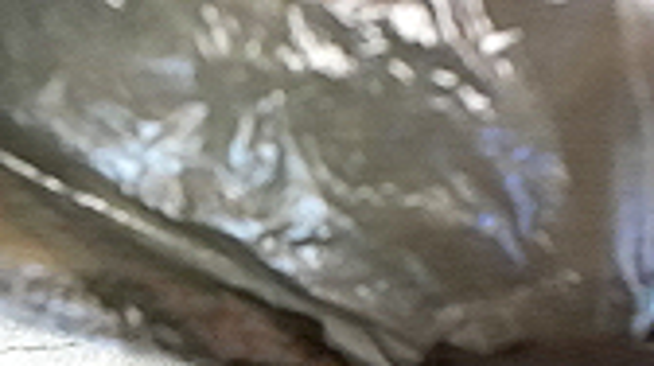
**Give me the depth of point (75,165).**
4.4 inches

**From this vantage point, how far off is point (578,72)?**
5.3 inches

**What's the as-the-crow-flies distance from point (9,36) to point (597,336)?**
9.0 inches

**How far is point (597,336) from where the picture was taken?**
4.5 inches

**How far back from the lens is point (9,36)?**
5.0 inches

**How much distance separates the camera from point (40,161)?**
4.3 inches

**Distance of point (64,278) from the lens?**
5.0 inches

